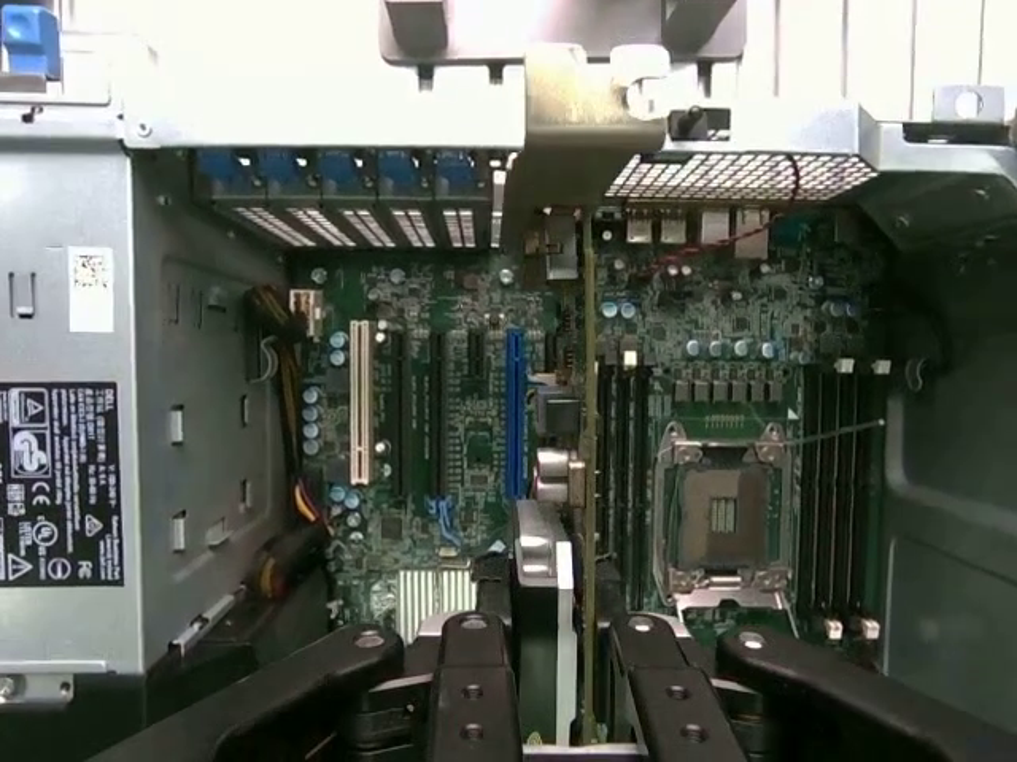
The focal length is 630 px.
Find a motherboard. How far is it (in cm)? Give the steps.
Position in the image: (739, 373)
Opposite edges: (304, 422), (879, 426)
Size in the image = √((879 - 304)² + (426 - 422)²) = 575 px
True size ≈ 31.5 cm
Distance = focal length · true size / size in the image = 630 · 31.5 / 575 = 34.5 cm
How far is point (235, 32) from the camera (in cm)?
34.9
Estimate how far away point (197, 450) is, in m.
0.236
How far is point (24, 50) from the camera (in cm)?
19.3
